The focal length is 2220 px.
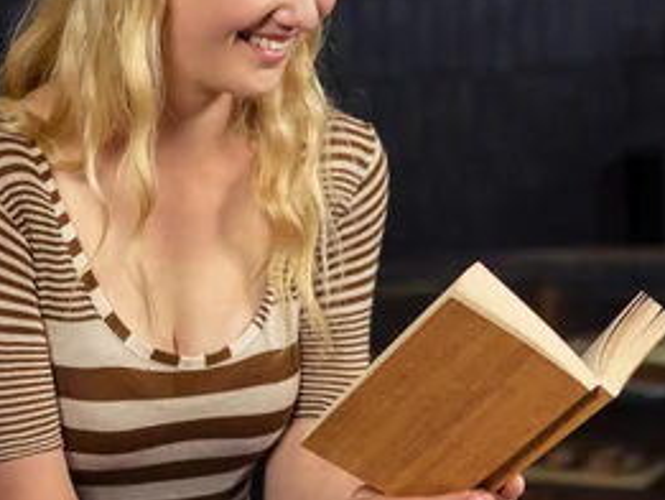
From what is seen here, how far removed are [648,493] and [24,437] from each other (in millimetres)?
1803

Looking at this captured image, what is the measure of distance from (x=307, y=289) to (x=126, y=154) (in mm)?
218

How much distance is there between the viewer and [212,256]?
2.12 m

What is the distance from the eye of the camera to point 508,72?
5.83 m

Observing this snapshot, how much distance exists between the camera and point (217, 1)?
1.95 m

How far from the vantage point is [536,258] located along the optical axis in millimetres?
3670

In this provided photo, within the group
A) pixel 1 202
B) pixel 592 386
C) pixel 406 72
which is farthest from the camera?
pixel 406 72

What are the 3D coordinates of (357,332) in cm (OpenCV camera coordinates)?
(3, 8, 219)

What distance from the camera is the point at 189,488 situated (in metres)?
2.14

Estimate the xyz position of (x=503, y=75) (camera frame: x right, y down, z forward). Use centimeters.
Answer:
(45, -46, 582)

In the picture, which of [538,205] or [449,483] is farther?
[538,205]

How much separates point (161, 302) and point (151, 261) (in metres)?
0.04

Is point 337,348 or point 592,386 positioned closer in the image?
point 592,386

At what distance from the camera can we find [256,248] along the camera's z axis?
214cm

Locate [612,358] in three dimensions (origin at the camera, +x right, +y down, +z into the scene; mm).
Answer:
(208, 80, 1643)

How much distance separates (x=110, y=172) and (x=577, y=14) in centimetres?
395

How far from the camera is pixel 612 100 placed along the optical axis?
6.00m

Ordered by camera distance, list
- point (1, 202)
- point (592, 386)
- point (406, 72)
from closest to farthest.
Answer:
point (592, 386), point (1, 202), point (406, 72)

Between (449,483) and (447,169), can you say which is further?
(447,169)

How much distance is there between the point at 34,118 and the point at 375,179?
360 millimetres

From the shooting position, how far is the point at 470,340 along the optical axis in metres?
1.63

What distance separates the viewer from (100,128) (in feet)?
6.70

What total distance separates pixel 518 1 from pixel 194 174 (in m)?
3.76
